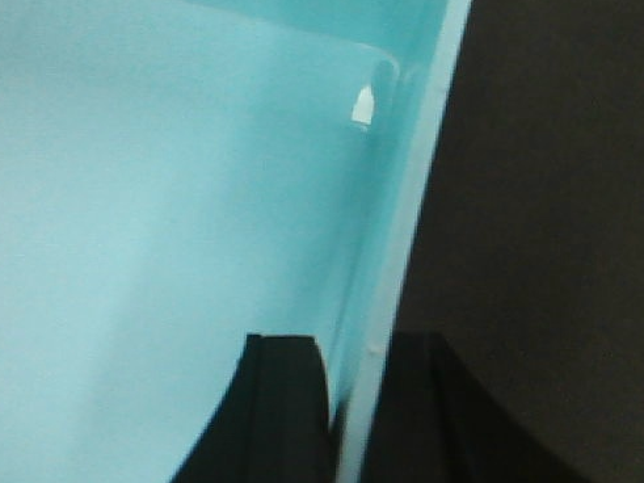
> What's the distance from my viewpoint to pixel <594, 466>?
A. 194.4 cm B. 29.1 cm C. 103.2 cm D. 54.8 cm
B. 29.1 cm
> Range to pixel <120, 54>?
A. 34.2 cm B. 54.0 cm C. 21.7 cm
C. 21.7 cm
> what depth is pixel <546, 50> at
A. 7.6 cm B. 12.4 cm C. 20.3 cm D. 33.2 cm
D. 33.2 cm
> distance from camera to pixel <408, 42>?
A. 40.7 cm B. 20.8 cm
B. 20.8 cm
